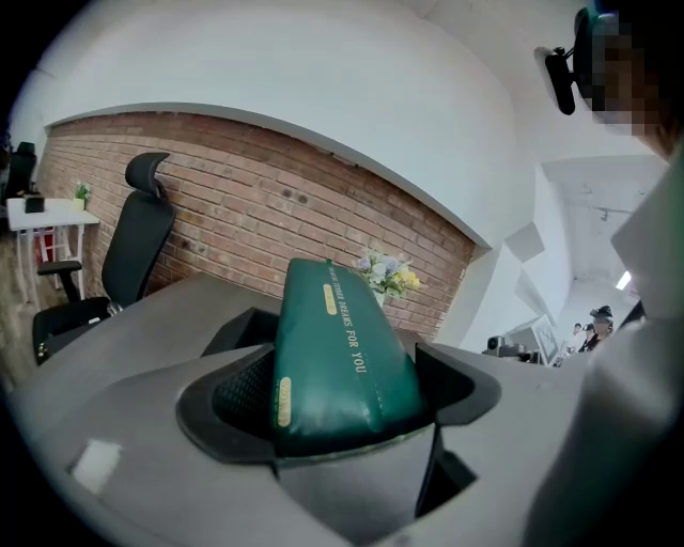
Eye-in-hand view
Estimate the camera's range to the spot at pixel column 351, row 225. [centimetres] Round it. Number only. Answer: 69
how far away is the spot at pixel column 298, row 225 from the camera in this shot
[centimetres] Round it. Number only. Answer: 65
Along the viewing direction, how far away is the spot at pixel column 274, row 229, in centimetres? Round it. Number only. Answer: 63
